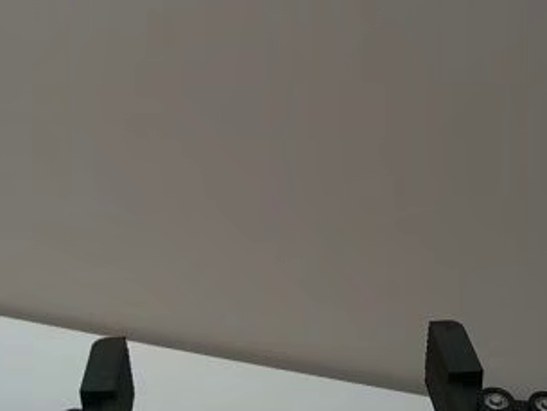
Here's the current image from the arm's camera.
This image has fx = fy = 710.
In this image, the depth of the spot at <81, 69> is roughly 17.0 inches.
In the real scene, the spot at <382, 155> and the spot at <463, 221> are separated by 2.5 inches, point to point.
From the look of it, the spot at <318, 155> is 16.7 inches from the camera.
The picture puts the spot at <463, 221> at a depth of 16.8 inches.
